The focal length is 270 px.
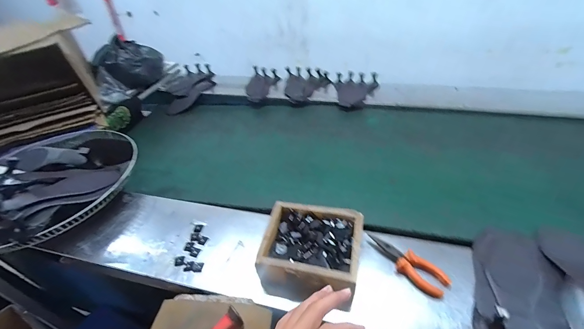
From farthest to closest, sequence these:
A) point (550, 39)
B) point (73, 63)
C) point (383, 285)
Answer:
point (550, 39) > point (73, 63) > point (383, 285)

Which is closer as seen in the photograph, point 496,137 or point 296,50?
point 496,137

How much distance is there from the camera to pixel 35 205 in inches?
23.25

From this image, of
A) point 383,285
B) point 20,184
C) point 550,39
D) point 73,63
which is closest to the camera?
point 383,285

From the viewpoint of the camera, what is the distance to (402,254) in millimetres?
533

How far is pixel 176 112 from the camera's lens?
1207 mm

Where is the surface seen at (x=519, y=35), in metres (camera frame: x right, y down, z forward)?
(1.685, -0.953, 2.031)

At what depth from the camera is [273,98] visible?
1152mm

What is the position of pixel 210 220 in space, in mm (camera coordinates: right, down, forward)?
(-191, 133, 645)

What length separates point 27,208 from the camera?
1.908 feet

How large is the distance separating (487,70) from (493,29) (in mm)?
294

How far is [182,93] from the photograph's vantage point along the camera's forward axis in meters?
1.266

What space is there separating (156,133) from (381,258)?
0.917 metres

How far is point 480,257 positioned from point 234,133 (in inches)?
32.76

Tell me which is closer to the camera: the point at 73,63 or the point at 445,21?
the point at 73,63

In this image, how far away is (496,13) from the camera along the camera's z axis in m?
2.016

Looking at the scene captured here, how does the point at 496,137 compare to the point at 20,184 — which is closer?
the point at 20,184

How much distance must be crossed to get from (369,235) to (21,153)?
1.099 m

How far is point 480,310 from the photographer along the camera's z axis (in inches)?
17.93

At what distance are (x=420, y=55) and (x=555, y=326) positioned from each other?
226.6 centimetres

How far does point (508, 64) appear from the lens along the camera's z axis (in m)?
2.111

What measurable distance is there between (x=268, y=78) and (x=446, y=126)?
78.2cm

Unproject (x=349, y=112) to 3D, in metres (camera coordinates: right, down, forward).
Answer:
(0.214, -0.192, 1.022)
